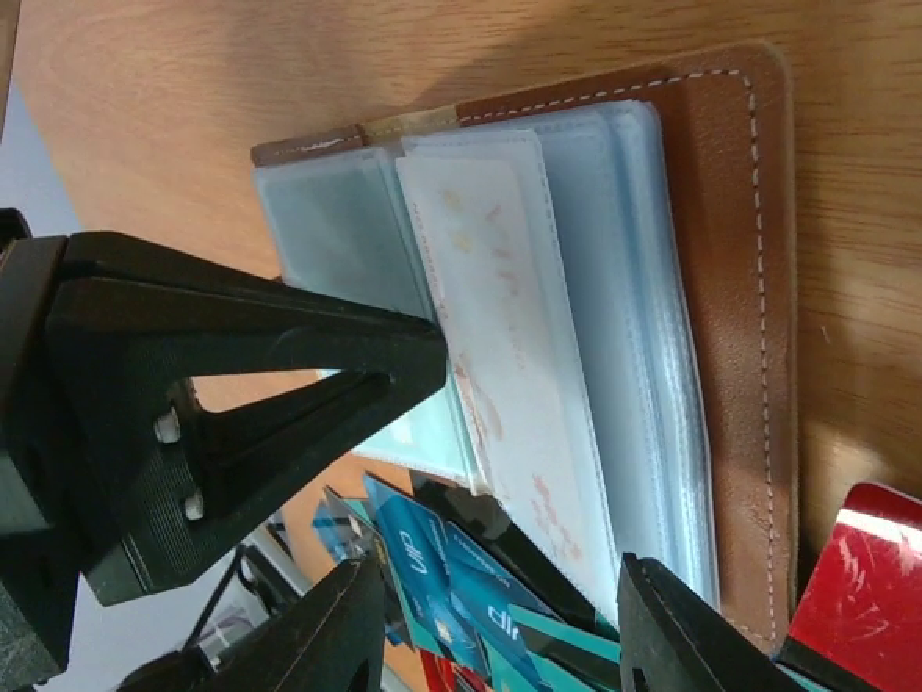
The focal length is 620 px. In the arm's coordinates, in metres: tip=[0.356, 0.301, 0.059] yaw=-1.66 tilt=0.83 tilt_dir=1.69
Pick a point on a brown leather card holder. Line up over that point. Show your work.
Brown leather card holder: pixel (722, 100)
Where the gripper would land: (635, 481)
Gap right in the image ~ -0.003 m
Gap up in the image ~ 0.064 m
Image right, in the arm's axes = (cos(yaw), sin(yaw)) = (cos(-1.66), sin(-1.66)) = (-0.089, -0.996)
Image up, in the arm's axes = (-sin(yaw), cos(yaw)) = (0.996, -0.089)
Move = gap right * image right + gap up * image up = -0.003 * (-0.089, -0.996) + 0.064 * (0.996, -0.089) = (0.064, -0.003) m
Goal = tip + move = (0.356, 0.301) + (0.064, -0.003) = (0.420, 0.298) m
Length of the move = sqrt(0.064**2 + (-0.003)**2) = 0.064 m
Lined up before moving (within 0.02 m)? 0.064 >= 0.02, so no
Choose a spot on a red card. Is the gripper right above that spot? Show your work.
Red card: pixel (902, 598)
Where the gripper would land: (635, 481)
Gap right in the image ~ 0.043 m
Gap up in the image ~ 0.000 m
Image right, in the arm's axes = (cos(yaw), sin(yaw)) = (cos(-1.66), sin(-1.66)) = (-0.089, -0.996)
Image up, in the arm's axes = (-sin(yaw), cos(yaw)) = (0.996, -0.089)
Move = gap right * image right + gap up * image up = 0.043 * (-0.089, -0.996) + 0.000 * (0.996, -0.089) = (-0.004, -0.043) m
Goal = tip + move = (0.356, 0.301) + (-0.004, -0.043) = (0.352, 0.258) m
Length of the move = sqrt((-0.004)**2 + (-0.043)**2) = 0.043 m
Lined up (within 0.02 m)? 0.043 >= 0.02, so no
